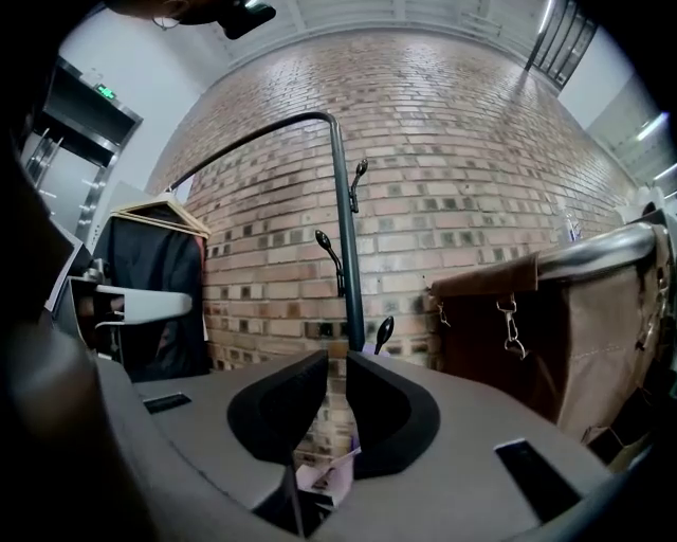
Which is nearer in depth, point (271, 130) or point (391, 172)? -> Point (271, 130)
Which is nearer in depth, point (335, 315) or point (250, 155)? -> Point (335, 315)
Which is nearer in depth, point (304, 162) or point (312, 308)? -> Point (312, 308)
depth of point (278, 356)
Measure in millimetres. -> 485 mm
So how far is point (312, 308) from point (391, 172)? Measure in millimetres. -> 540 mm
